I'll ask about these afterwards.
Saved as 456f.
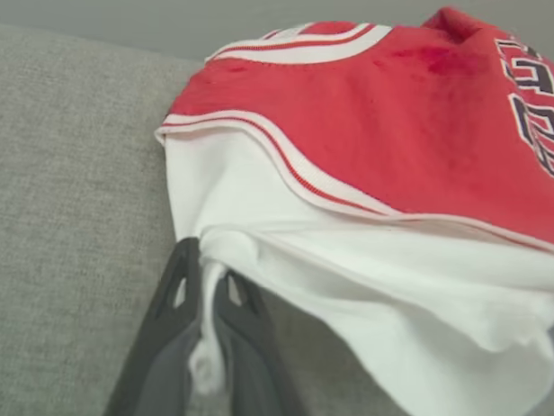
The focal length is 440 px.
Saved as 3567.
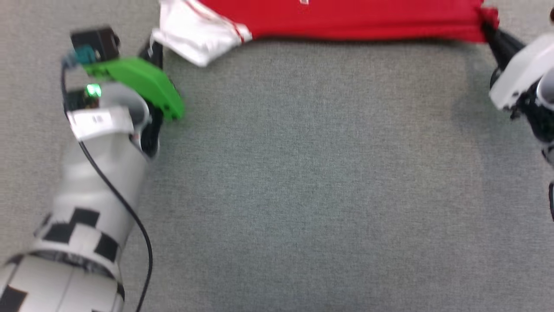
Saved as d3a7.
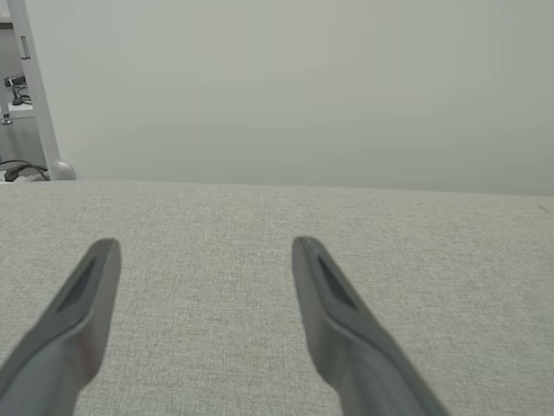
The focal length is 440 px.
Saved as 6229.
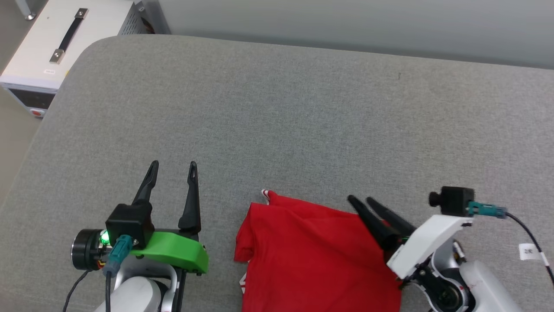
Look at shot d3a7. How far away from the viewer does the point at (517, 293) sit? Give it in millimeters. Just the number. 343
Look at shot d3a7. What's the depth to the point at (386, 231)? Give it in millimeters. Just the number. 400
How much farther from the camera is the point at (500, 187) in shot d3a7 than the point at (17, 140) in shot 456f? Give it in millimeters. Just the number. 575
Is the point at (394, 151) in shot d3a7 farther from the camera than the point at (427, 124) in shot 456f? Yes
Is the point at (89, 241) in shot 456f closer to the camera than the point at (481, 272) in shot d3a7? Yes
